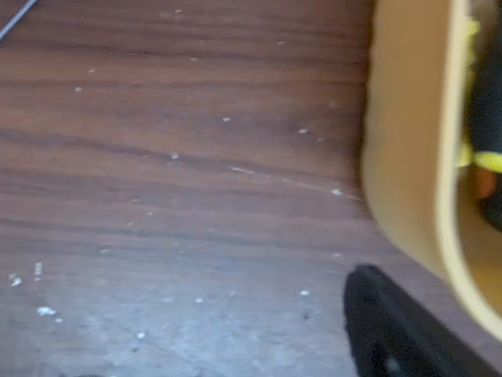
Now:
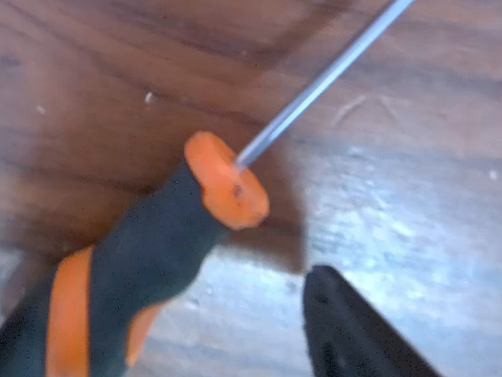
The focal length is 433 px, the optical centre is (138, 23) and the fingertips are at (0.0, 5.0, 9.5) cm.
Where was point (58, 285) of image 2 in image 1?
out of view
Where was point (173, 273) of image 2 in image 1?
out of view
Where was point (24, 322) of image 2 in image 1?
out of view
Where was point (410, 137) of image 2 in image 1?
[35, 73]
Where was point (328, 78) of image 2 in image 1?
out of view
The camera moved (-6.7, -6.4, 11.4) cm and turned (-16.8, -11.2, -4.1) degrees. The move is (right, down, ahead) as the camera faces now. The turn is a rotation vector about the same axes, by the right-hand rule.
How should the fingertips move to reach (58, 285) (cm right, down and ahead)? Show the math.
Match in image 1: out of view, so can't triangulate
Estimated depth: about 8.9 cm
Right of the camera: about -1.7 cm
Down from the camera: about 5.0 cm
Offset = (right, down, depth) - fingertips = (-1.7, 5.0, 8.9) - (0.0, 5.0, 9.5) = (-1.7, 0.0, -0.6) cm
Would the fingertips close on that exact spot? yes
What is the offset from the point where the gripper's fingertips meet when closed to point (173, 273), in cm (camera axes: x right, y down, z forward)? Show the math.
Match in image 1: out of view, so can't triangulate
Estimated depth: about 8.7 cm
Right of the camera: about 0.7 cm
Down from the camera: about 4.7 cm
Offset = (right, down, depth) - fingertips = (0.7, 4.7, 8.7) - (0.0, 5.0, 9.5) = (0.7, -0.3, -0.8) cm
Would the fingertips close on that exact spot? yes
